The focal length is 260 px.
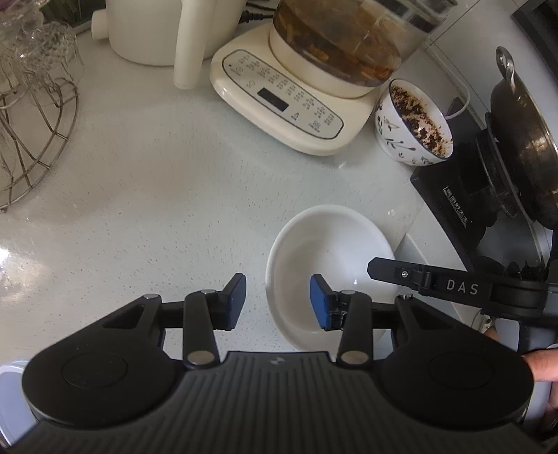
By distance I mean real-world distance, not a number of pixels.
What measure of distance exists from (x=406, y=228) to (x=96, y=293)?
0.331 metres

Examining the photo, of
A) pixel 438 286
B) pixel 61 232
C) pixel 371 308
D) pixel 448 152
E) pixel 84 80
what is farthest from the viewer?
pixel 448 152

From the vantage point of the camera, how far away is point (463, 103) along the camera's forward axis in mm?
503

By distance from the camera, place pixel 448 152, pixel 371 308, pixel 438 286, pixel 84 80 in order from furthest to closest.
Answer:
1. pixel 448 152
2. pixel 84 80
3. pixel 438 286
4. pixel 371 308

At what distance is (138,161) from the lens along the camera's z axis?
0.202m

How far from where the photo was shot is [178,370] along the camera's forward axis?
0.054 metres

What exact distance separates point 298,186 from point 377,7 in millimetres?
190

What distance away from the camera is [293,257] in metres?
0.192

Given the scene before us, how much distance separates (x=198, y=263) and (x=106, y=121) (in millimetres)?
166

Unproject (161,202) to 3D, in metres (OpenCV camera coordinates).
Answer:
(-0.098, -0.014, 0.201)

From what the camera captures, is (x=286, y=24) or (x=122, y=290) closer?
(x=122, y=290)

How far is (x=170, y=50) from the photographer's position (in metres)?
0.211

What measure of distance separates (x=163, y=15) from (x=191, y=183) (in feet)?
0.541

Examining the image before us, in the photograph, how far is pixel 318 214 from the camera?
185 mm

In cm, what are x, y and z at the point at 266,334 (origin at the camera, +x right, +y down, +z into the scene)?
(-1.1, 9.6, 20.2)

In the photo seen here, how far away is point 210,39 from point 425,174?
32.2 cm

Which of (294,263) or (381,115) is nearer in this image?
(294,263)

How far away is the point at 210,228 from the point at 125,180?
86mm

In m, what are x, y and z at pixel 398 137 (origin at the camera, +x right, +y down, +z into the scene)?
(0.136, -0.093, 0.265)

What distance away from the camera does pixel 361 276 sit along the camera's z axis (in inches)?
8.11

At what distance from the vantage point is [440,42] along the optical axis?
50.4 cm

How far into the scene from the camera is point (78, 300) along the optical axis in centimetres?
15.3

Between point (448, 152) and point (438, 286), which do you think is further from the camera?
point (448, 152)
